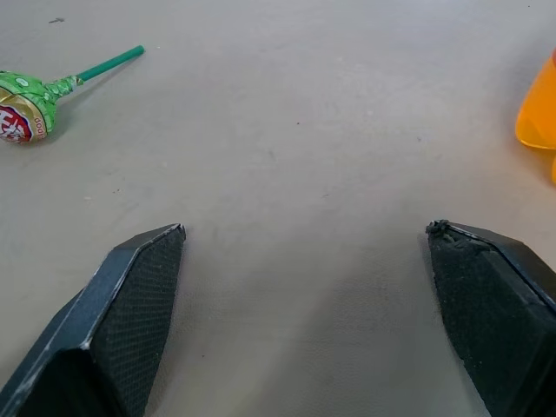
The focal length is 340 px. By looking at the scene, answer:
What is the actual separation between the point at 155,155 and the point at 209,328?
0.069 m

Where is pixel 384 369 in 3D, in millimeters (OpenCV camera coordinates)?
(27, 40, 84)

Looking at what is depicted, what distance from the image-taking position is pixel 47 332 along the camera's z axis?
6.0 cm

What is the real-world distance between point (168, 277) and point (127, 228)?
3.7 centimetres

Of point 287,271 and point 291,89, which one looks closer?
point 287,271

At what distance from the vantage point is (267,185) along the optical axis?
0.118m

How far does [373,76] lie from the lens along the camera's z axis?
0.155 meters

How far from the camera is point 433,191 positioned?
0.115 m

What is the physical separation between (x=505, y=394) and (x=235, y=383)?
5.6 centimetres

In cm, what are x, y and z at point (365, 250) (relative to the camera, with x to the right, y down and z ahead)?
(2.7, 1.2, 10.2)

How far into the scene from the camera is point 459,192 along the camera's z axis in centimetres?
11.4

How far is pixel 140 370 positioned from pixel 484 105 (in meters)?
0.153

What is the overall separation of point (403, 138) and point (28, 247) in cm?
13.4

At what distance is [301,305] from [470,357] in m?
0.041

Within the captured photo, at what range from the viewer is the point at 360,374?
0.083 meters

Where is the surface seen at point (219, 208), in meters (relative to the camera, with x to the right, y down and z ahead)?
(-0.018, 0.000, 0.113)

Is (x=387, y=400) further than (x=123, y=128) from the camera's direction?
No

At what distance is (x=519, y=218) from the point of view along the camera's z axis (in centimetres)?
10.8

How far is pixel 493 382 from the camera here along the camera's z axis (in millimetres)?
67

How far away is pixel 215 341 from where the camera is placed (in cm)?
8.8
